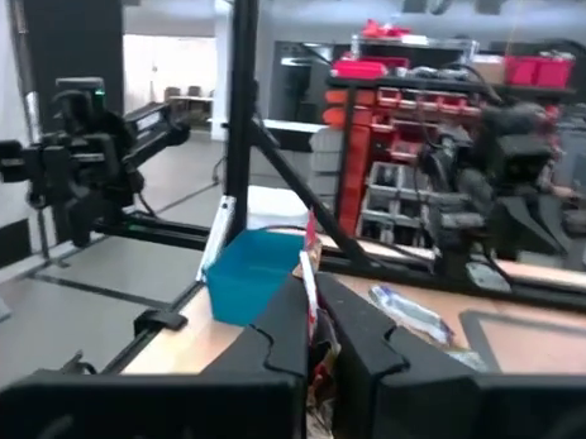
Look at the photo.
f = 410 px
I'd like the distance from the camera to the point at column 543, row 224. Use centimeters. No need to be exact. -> Around 42 cm.
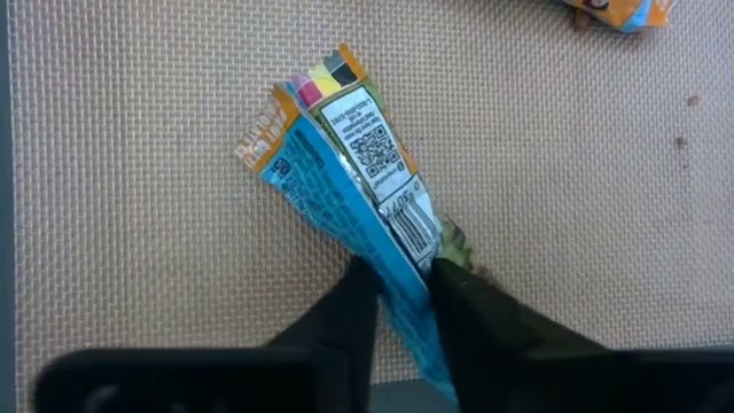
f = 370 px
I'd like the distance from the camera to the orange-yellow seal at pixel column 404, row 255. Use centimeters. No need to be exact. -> Around 9 cm.
